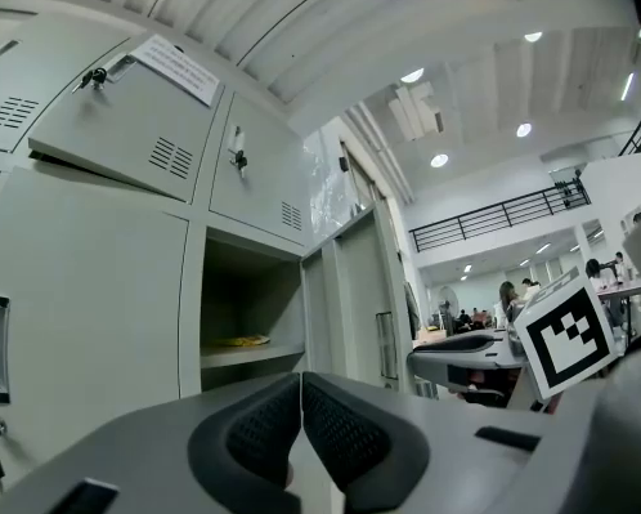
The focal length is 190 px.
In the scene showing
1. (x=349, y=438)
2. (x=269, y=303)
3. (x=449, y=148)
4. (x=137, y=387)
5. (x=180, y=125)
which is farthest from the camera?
(x=449, y=148)

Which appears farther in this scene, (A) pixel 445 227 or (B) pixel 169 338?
(A) pixel 445 227

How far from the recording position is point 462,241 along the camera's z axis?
5731 millimetres

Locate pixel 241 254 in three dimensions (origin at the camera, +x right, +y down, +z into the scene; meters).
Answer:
(-0.175, -0.008, 0.411)

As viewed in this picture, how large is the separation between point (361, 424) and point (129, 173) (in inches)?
14.01

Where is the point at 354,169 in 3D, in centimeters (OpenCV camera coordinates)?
(83.0, -209.3, 452.0)

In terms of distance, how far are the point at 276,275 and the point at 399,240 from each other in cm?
596.4

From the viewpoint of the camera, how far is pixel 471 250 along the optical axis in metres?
5.51

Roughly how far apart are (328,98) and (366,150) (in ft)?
11.95

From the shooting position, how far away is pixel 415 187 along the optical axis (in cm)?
661.2

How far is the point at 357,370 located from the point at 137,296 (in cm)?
33.0

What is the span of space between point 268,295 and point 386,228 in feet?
1.43

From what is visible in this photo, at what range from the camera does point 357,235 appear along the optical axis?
32.3 cm

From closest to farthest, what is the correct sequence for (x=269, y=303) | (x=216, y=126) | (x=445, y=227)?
(x=216, y=126) → (x=269, y=303) → (x=445, y=227)

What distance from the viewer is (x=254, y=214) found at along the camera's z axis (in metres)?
0.38

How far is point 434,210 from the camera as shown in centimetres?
627.0

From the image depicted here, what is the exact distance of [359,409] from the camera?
64 mm

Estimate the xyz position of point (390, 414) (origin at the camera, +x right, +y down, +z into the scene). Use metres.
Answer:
(0.028, 0.058, 0.058)

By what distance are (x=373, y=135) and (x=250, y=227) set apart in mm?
5122

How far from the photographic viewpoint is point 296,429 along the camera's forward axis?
0.09 meters

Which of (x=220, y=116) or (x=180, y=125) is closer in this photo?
(x=180, y=125)

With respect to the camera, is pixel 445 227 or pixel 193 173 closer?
pixel 193 173

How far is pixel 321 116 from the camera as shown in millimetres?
1378
